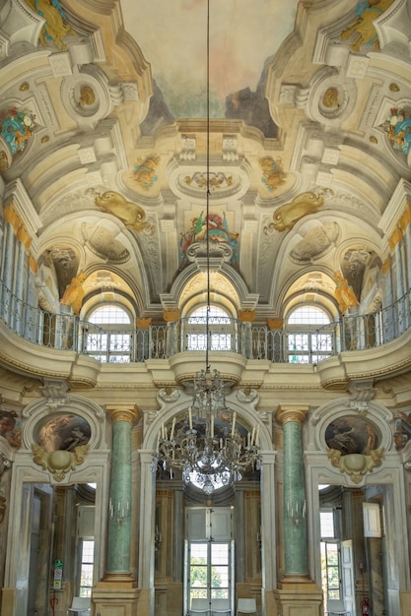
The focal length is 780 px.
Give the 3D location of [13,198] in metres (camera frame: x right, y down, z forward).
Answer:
(-3.48, -1.99, 14.14)

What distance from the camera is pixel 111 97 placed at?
46.3ft

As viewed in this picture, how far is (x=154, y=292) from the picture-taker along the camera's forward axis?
17656 mm

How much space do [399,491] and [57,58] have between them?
1004 centimetres

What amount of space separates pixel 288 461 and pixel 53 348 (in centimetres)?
510

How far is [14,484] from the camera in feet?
49.3

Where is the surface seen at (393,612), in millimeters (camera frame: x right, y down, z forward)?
(3601, 5835, 14922)

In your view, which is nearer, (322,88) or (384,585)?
(322,88)

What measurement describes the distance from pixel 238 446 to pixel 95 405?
5853mm

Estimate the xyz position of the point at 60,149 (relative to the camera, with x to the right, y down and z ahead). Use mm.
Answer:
(-2740, -3010, 14750)

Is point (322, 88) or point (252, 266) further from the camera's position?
point (252, 266)

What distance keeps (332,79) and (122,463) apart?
27.1 ft

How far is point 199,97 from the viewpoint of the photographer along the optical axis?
14.5m

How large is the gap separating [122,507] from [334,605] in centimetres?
706

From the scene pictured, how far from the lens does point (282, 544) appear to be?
1518cm

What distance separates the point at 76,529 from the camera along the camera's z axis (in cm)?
2022

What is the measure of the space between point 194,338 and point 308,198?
13.1 feet

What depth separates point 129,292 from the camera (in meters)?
18.5

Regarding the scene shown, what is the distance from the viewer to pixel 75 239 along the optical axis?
1747cm

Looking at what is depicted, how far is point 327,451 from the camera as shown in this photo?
1546 cm

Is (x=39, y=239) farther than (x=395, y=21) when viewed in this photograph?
Yes

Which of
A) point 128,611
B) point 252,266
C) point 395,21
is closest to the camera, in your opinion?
point 395,21

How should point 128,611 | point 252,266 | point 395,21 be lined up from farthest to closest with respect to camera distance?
point 252,266 > point 128,611 > point 395,21
